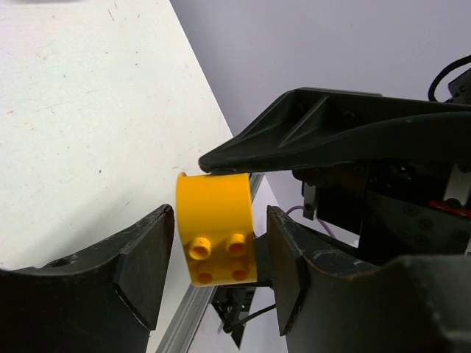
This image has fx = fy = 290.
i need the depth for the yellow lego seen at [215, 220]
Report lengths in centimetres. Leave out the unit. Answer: 12
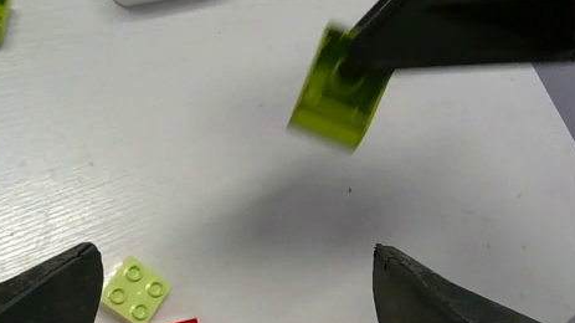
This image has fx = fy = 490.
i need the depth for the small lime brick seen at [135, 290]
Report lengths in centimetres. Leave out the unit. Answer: 28
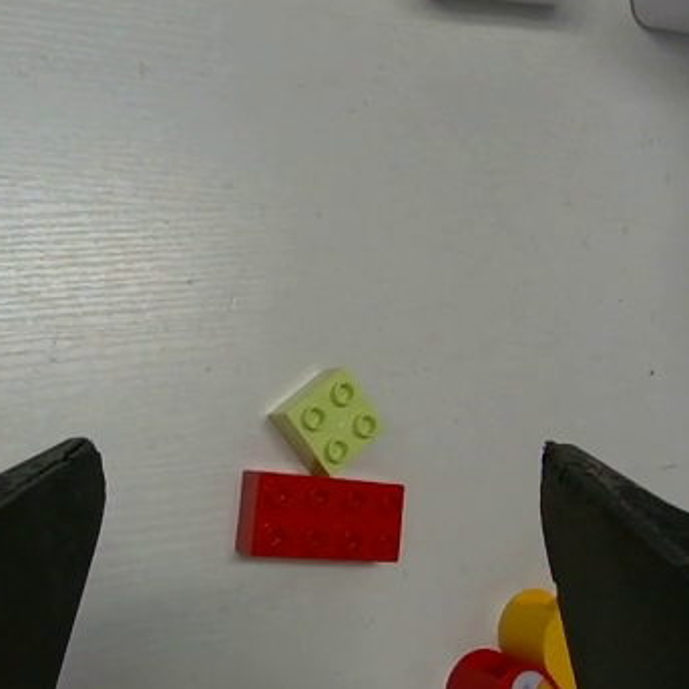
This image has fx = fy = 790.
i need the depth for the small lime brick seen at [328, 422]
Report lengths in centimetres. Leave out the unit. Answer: 31
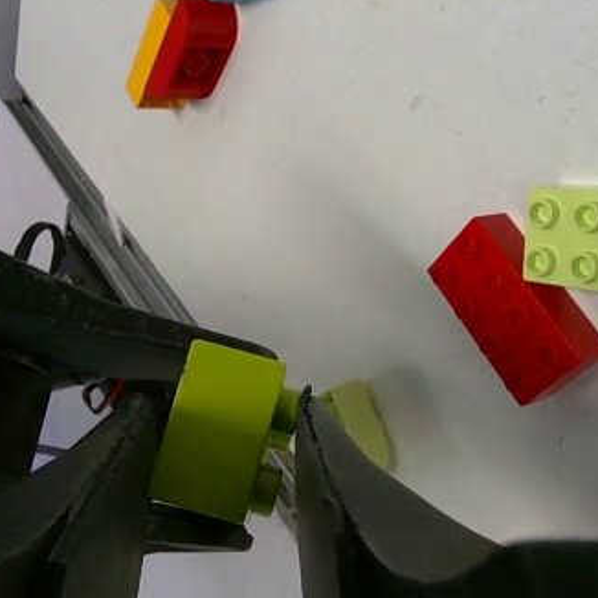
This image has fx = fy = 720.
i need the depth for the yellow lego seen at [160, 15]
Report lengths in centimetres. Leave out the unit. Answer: 38
